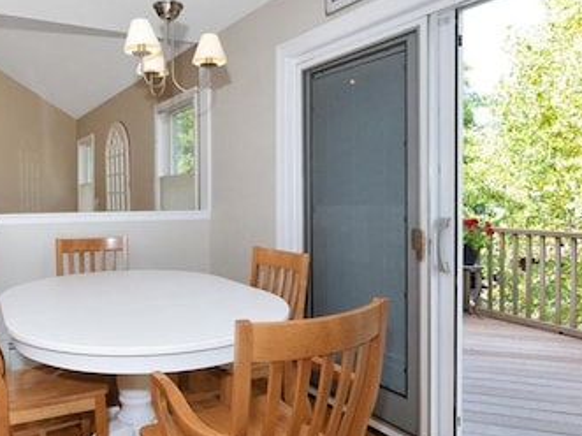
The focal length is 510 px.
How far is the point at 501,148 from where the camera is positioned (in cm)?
580

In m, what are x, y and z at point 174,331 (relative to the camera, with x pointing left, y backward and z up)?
(0.36, -1.52, -0.35)

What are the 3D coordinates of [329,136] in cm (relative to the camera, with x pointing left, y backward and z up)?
(-18, -276, 44)

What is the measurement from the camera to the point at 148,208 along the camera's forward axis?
4.73 m

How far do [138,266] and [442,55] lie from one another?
2.32m

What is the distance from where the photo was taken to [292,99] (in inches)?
114

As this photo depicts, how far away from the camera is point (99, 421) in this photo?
1.74 m

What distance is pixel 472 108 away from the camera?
240 inches

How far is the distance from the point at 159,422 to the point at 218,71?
2687 mm

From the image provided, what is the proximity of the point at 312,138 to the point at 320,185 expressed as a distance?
0.27 meters

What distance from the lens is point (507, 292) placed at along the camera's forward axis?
4.99 m

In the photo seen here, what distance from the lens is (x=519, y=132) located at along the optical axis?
18.5 ft

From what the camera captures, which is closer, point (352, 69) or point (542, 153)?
point (352, 69)

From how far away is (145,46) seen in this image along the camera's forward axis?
1.92 m

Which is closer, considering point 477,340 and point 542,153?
point 477,340

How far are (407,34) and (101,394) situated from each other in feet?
6.40

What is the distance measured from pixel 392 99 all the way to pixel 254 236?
126 centimetres

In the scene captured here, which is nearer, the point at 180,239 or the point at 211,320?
the point at 211,320

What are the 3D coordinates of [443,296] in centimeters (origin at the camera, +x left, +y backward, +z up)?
(-62, -230, -33)

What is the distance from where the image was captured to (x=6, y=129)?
6.46m

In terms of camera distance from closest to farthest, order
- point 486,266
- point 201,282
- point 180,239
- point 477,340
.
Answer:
point 201,282, point 180,239, point 477,340, point 486,266

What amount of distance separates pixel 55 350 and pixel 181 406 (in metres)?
0.44

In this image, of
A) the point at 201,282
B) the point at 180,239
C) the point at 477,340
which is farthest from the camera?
the point at 477,340
